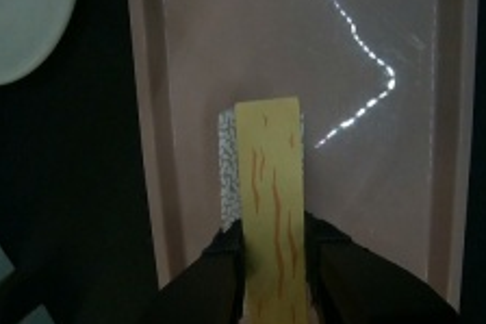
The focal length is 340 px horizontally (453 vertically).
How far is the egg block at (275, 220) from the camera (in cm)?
12.7
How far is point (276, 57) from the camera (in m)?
0.177
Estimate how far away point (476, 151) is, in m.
0.181
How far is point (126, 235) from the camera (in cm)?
19.2
